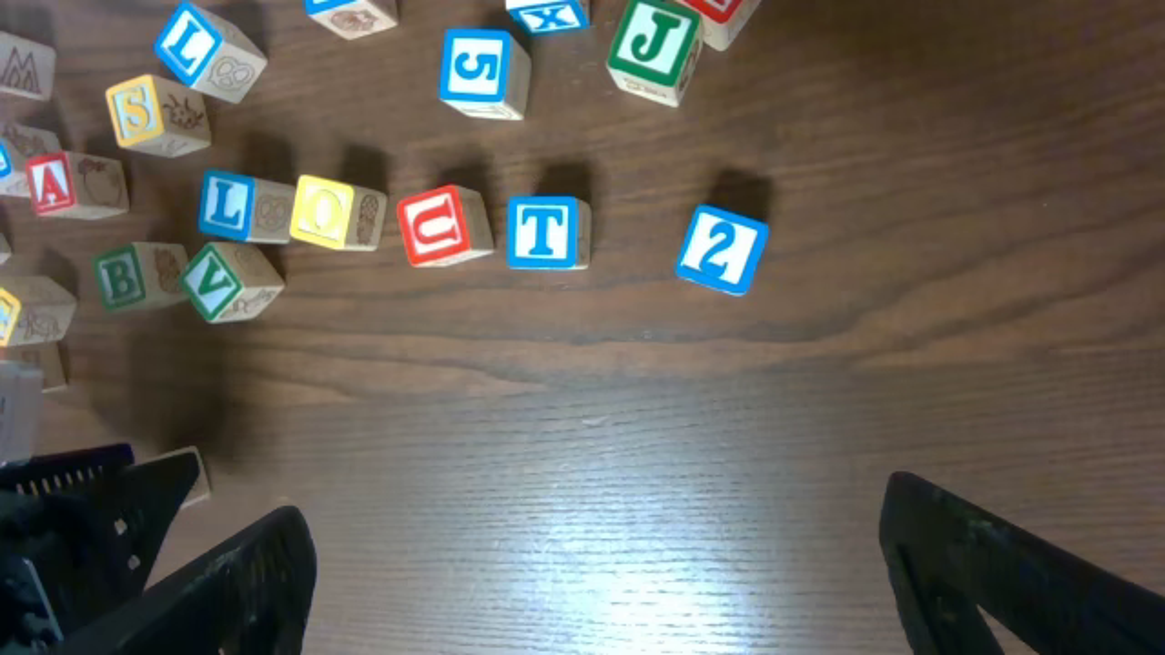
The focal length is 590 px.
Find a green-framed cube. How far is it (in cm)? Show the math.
Position in the image: (139, 270)
Edges: (138, 242), (145, 307)
Size in the image = sqrt((145 - 138)^2 + (307 - 242)^2) = 65 px
True size ≈ 3.4 cm
Distance from the camera = focal length * true size / size in the image = 590 * 3.4 / 65 = 30.9 cm
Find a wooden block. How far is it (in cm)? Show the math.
Position in the image: (155, 108)
Edges: (149, 76), (169, 157)
Size in the image = sqrt((169 - 149)^2 + (157 - 76)^2) = 83 px
True size ≈ 4.1 cm
Distance from the camera = focal length * true size / size in the image = 590 * 4.1 / 83 = 29.1 cm
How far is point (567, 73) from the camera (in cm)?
27.2
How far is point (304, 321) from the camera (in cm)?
31.4
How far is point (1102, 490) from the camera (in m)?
0.238
